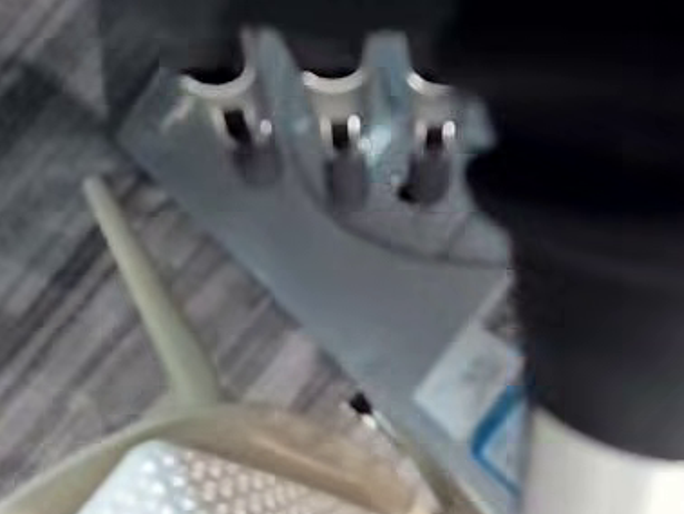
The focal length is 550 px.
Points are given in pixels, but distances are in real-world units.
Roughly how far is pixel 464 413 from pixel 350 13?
14.1 centimetres

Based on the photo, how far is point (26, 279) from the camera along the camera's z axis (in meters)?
0.590

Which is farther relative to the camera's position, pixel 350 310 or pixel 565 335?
pixel 350 310

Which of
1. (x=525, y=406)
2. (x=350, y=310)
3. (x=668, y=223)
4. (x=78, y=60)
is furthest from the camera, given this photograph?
(x=78, y=60)

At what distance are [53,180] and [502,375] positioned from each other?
52.0 centimetres

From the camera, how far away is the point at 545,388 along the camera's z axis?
0.055m

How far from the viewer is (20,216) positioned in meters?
0.567

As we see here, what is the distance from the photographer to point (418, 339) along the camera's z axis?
8.47 inches

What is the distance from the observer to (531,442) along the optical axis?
2.40 inches

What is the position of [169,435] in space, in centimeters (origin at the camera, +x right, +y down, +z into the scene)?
(-8.2, 8.6, 26.5)

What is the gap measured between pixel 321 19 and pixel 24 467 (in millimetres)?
741

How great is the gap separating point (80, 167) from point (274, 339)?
31.1 centimetres

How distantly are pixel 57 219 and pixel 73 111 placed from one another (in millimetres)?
107

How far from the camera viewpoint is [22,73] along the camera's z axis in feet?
1.730

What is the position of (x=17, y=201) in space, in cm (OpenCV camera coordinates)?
(-30.2, -4.9, 56.1)

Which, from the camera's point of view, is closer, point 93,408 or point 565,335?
point 565,335

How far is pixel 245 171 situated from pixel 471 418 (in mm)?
110

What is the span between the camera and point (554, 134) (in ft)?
0.158

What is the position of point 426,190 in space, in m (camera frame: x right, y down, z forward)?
(0.028, -0.022, 0.182)

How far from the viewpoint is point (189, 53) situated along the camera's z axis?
4.58 inches

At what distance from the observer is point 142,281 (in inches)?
16.08

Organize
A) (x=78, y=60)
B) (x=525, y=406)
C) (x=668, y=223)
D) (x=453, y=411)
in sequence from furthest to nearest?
(x=78, y=60)
(x=453, y=411)
(x=525, y=406)
(x=668, y=223)
